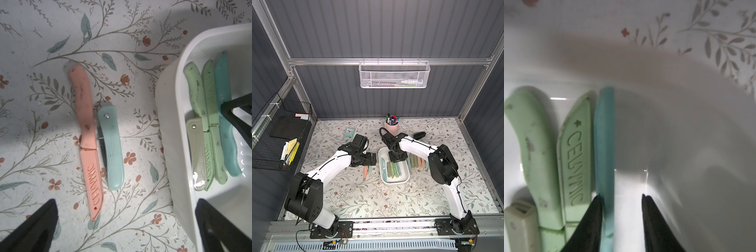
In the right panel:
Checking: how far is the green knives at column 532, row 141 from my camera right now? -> about 8 centimeters
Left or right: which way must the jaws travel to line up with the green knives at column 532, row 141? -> left
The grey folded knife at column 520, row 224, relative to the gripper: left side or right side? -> left
